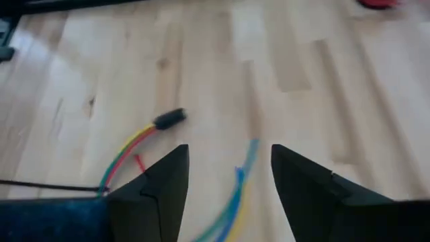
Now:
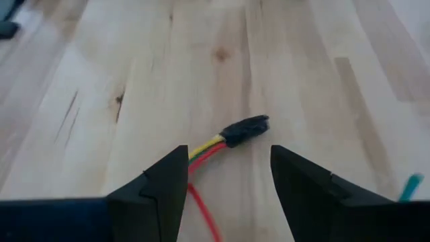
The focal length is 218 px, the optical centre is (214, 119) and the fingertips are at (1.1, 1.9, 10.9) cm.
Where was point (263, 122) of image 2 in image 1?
[183, 111]
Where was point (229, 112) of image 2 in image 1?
[164, 105]
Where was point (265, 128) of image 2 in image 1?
[183, 116]
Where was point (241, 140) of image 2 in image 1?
[168, 124]
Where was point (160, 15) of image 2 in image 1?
[119, 34]
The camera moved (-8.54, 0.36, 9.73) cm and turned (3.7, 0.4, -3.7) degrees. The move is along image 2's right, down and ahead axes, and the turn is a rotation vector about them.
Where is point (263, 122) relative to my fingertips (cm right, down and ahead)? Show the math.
Same point in image 1: (183, 111)
Lens distortion: small
With the camera's turn undone = (183, 111) rotated by (-3.7, -0.4, 3.7) degrees = (182, 123)
Parallax in x = 182 − 263 = -81 px
Pixels from centre = 182 − 214 = -32 px
Depth = (focal length × move right − pixels from centre × move ahead) / parallax = (218 × (-8.54) − (-32) × 9.73) / (-81) = (-1861.72 − (-311.36)) / (-81) = -1550.36 / (-81) = 19.1 cm
Right of the camera = (x − centre x) × depth / focal length = (263 − 214) × 19.1 / 218 = 4.3 cm
Down from the camera = (y − centre y) × depth / focal length = (122 − 119) × 19.1 / 218 = 0.3 cm
Offset = (right, down, depth) − fingertips = (4.3, 0.3, 19.1) − (1.1, 1.9, 10.9) = (3.2, -1.6, 8.2) cm
Between the fingers? no
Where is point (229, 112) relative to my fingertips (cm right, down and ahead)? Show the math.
Same point in image 1: (164, 105)
Lens distortion: small
With the camera's turn undone = (164, 105) rotated by (-3.7, -0.4, 3.7) degrees = (163, 116)
Parallax in x = 163 − 229 = -66 px
Pixels from centre = 163 − 214 = -51 px
Depth = (focal length × move right − pixels from centre × move ahead) / parallax = (218 × (-8.54) − (-51) × 9.73) / (-66) = (-1861.72 − (-496.23)) / (-66) = -1365.49 / (-66) = 20.7 cm
Right of the camera = (x − centre x) × depth / focal length = (229 − 214) × 20.7 / 218 = 1.4 cm
Down from the camera = (y − centre y) × depth / focal length = (112 − 119) × 20.7 / 218 = -0.7 cm
Offset = (right, down, depth) − fingertips = (1.4, -0.7, 20.7) − (1.1, 1.9, 10.9) = (0.3, -2.6, 9.8) cm
Between the fingers? no
